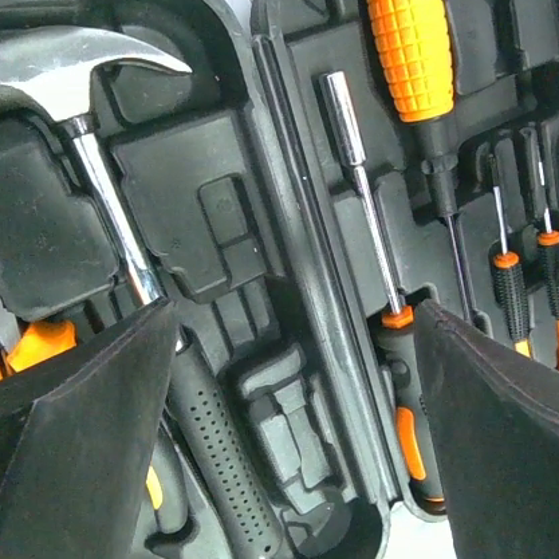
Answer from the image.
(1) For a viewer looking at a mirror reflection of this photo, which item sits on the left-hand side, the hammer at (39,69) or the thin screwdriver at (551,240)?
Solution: the thin screwdriver
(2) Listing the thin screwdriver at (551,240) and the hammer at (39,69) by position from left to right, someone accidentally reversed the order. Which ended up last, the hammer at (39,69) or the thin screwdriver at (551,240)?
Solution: the hammer
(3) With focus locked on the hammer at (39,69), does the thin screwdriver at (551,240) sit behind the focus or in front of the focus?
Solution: behind the focus
